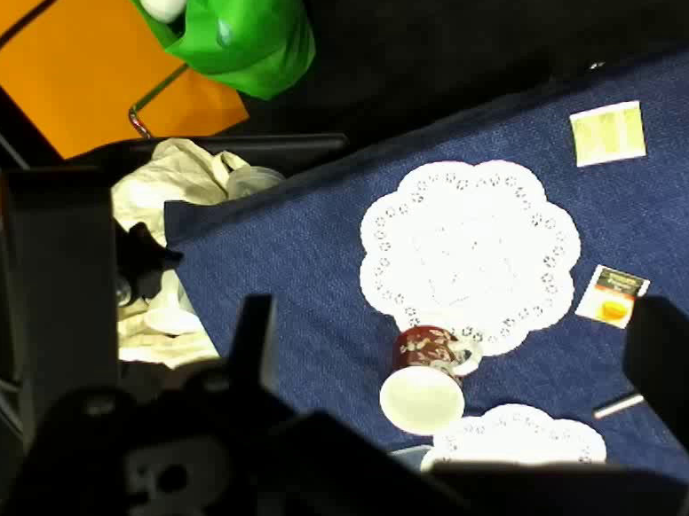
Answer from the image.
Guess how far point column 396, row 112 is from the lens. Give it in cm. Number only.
145.8
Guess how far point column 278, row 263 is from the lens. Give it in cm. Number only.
79.7
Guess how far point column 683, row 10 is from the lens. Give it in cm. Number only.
128.9
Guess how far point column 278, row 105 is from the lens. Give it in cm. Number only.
150.3
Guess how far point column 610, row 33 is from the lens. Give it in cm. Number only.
132.6
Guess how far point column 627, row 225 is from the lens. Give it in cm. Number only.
69.8
